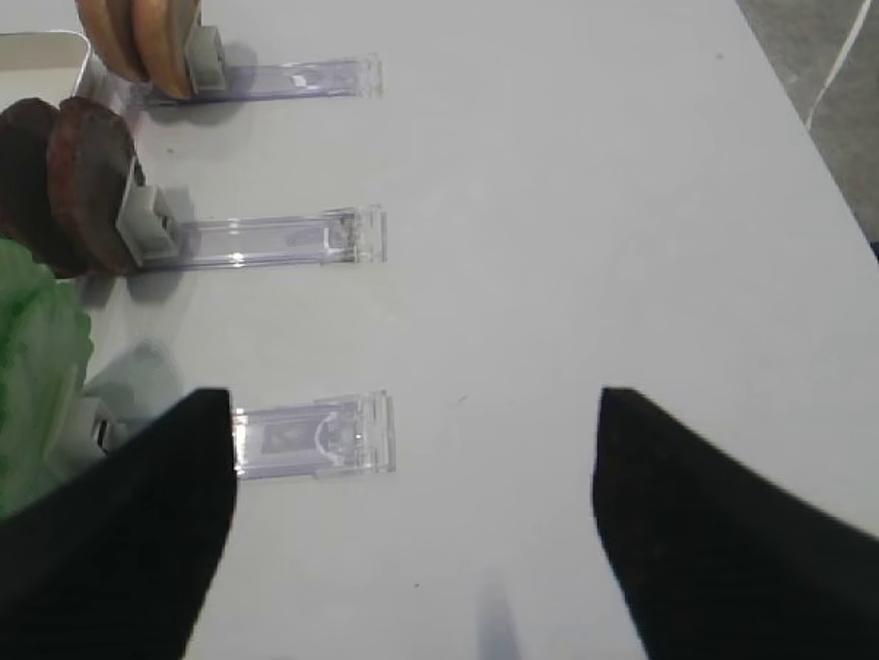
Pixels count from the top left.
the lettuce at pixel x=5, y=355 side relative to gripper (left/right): Left.
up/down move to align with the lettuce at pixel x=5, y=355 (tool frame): Down: 0.037 m.
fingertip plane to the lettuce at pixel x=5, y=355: 0.103 m.
